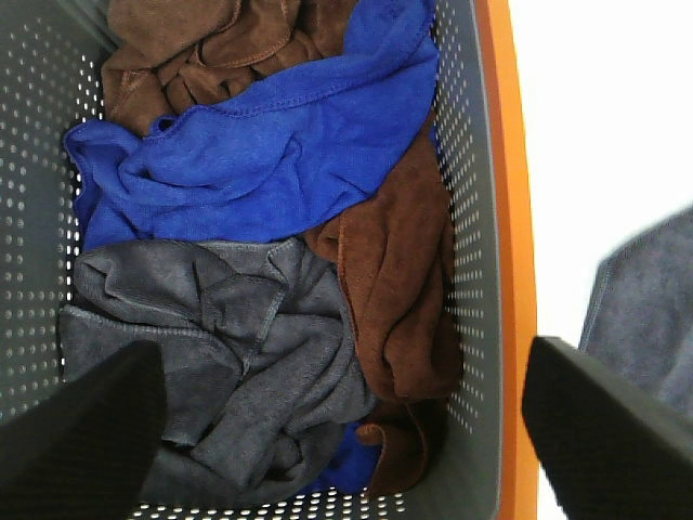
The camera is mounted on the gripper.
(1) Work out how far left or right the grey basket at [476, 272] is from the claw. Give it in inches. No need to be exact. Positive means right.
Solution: 3
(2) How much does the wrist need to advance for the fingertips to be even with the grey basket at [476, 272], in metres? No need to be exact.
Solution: 0.16
